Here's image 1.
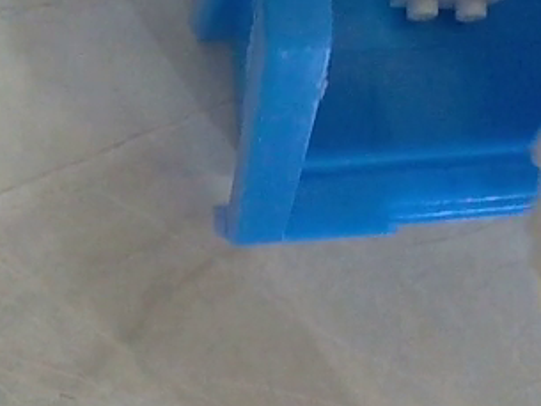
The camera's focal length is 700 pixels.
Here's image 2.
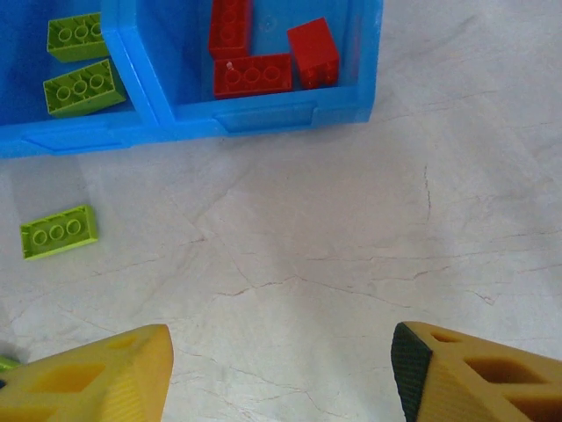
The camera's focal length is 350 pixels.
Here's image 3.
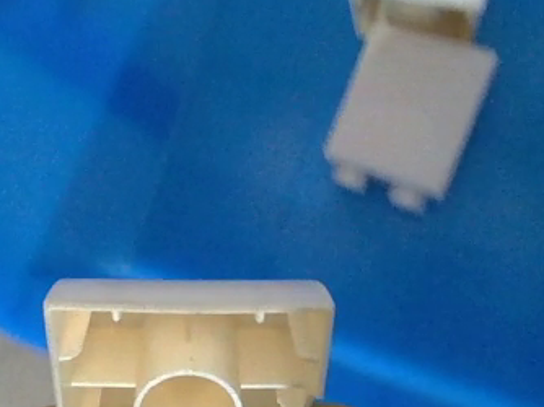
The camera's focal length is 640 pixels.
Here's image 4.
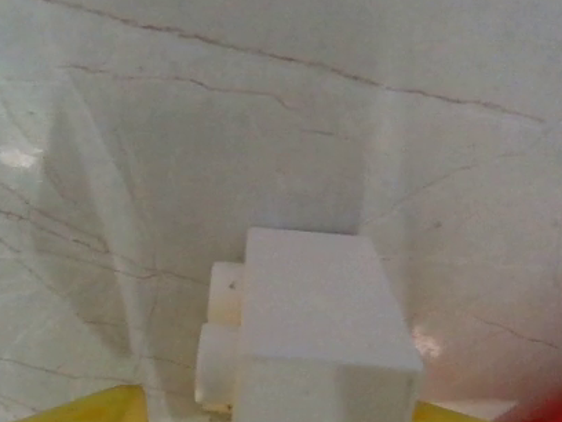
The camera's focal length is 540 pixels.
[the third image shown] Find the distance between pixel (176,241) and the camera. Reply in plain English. Around 194 mm.
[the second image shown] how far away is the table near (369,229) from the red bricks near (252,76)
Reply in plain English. 157 mm
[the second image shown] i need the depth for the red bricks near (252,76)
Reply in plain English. The camera is 285 mm from the red bricks near (252,76).
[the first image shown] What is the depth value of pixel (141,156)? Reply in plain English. Estimated at 214 mm.
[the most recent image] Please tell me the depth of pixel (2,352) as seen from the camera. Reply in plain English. It's about 88 mm away.
